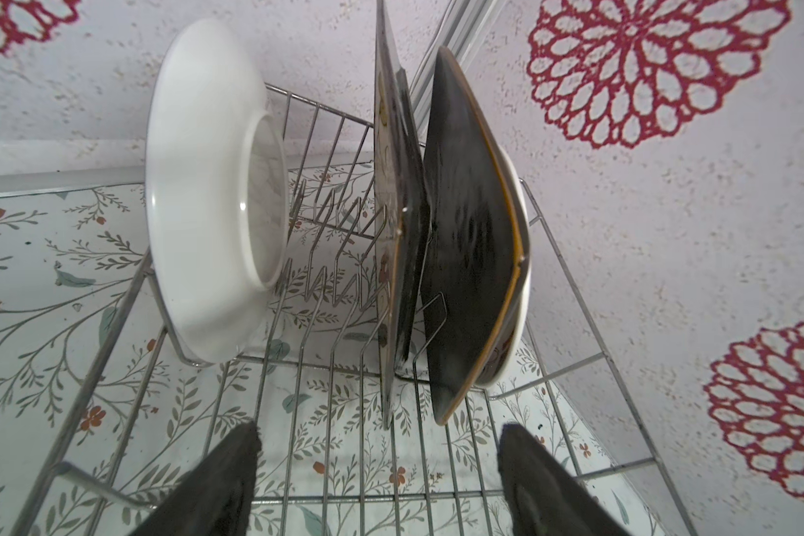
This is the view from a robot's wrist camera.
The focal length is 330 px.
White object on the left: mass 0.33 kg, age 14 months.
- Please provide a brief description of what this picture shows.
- A wire rack holding a white dish on the left and several dark plates on the right stands on a floral-patterned surface, with two dark gripper fingers at the bottom edge and red lace-like patterns on the wall behind.
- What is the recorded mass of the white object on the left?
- 0.33 kg
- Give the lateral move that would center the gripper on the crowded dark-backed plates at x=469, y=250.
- Measured sideways from the fingers, the position of the crowded dark-backed plates at x=469, y=250 is 4.9 centimetres to the right.
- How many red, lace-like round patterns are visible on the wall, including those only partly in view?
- Three
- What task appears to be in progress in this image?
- Handling dishes in a drying rack
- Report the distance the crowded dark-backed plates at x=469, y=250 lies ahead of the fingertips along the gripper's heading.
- The forward offset of the crowded dark-backed plates at x=469, y=250 from the gripper's fingertips along the gripper's pointing direction is 9.6 centimetres.
